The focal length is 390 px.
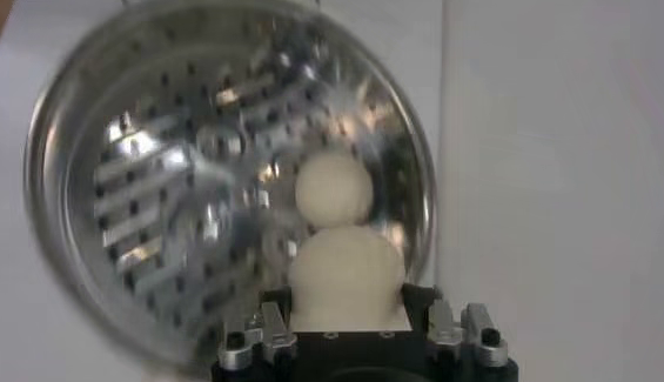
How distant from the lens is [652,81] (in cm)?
35.2

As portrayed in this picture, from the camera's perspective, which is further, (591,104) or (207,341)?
(591,104)

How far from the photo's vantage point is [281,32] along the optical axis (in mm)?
348

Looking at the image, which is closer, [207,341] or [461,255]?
[207,341]

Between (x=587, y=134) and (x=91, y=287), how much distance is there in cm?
46.4

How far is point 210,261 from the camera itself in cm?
31.8

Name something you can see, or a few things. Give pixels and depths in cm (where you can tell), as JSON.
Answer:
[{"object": "baozi", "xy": [334, 187]}, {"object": "steamer", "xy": [152, 194], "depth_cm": 31.2}]

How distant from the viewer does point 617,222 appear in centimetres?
34.9

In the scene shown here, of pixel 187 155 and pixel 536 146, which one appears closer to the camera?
pixel 187 155

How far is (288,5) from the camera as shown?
329 mm

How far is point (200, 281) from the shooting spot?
31.1 centimetres

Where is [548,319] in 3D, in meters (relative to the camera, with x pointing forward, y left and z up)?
(0.388, -0.219, -0.130)

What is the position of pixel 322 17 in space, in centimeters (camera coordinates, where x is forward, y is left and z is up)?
(34.1, 0.8, 15.0)

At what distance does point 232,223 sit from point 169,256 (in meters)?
0.056

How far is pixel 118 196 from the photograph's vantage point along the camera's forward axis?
0.301 meters

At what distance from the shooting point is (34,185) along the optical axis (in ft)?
0.739

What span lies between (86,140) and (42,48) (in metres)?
0.256

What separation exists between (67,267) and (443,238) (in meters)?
0.458
